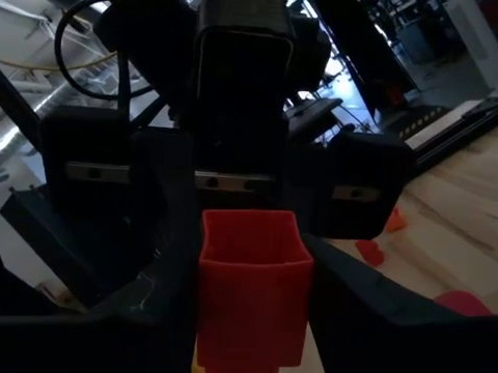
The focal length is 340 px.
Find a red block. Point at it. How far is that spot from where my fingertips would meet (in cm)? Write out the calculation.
Where the fingertips would meet: at (253, 246), depth ≈ 10.9 cm
Red block: at (267, 274), depth ≈ 8.5 cm
Ahead = object depth − fingertip depth = 8.5 − 10.9 = -2.4 cm
Right of the fingertips ≈ 0.1 cm
Down from the fingertips ≈ 0.3 cm
Total distance = √(ahead² + right² + down²) = √((-2.4)² + 0.1² + 0.3²) = 2.4 cm
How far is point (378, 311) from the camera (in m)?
0.061
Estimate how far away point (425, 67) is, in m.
3.958
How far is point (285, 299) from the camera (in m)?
0.087
